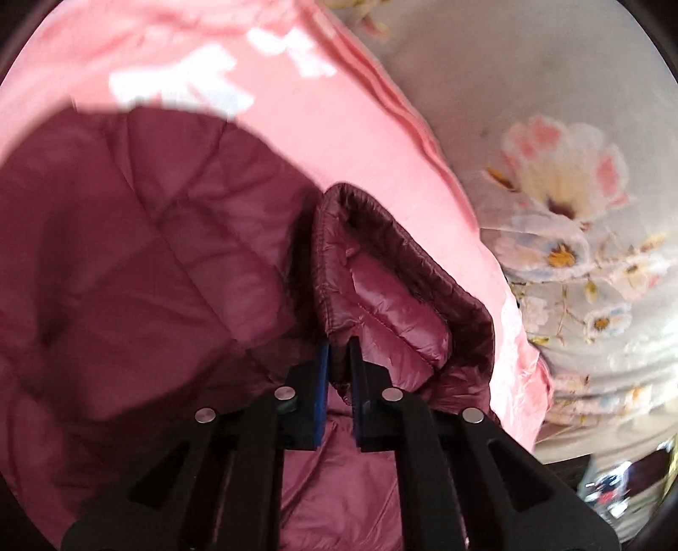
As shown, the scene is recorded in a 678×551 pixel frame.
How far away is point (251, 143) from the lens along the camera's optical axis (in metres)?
0.133

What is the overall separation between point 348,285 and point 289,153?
111mm

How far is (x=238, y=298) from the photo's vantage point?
114 millimetres

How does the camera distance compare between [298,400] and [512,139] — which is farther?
[512,139]

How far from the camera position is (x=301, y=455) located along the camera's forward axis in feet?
0.376

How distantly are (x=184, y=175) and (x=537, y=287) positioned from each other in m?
0.614

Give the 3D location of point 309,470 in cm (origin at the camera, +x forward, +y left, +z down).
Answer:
(11.3, 1.6, 10.7)

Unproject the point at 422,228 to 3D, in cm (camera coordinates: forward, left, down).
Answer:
(26.2, -8.8, -4.8)

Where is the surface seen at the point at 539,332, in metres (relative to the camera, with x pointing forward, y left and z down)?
(0.512, -0.516, 0.149)

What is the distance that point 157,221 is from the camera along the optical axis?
0.094 m

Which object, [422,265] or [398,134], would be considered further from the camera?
[398,134]

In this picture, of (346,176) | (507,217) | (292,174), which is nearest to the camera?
(292,174)

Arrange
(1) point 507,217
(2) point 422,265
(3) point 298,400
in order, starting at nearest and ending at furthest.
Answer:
(3) point 298,400
(2) point 422,265
(1) point 507,217

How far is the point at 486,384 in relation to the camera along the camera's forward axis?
0.209m

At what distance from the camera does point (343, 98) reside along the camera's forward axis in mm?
234

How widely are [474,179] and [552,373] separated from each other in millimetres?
681

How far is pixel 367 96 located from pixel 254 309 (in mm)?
286

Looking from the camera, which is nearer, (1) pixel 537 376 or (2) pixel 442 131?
(2) pixel 442 131

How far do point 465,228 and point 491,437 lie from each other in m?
0.332

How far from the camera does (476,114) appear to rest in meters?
0.237

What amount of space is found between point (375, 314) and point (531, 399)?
72.1 cm

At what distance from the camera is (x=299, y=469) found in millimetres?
109

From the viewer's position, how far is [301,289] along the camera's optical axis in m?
0.139

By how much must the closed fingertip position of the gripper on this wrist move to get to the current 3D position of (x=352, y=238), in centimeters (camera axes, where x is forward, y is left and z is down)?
(5.0, -1.0, -6.0)

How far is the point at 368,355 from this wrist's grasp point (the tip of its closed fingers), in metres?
0.038

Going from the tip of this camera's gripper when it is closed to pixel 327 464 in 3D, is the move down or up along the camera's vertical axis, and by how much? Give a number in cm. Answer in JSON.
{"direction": "down", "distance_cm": 7.4}

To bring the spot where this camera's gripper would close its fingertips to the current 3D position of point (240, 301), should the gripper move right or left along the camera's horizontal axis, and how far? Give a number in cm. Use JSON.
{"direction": "left", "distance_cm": 4.5}
